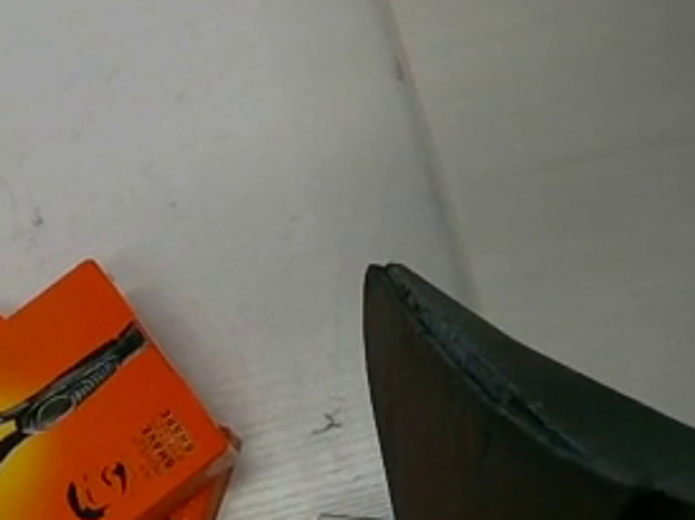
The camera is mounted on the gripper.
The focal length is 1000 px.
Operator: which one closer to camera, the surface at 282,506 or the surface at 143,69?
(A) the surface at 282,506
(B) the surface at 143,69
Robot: (A)
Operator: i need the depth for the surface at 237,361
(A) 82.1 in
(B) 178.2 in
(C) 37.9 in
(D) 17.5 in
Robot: (D)
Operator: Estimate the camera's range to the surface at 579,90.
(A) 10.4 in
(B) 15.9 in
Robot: (B)
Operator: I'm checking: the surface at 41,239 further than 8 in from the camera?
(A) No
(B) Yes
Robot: (B)
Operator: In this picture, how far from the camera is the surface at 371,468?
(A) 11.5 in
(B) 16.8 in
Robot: (B)
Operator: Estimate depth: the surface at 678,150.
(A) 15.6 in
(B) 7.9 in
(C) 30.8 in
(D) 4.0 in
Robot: (A)
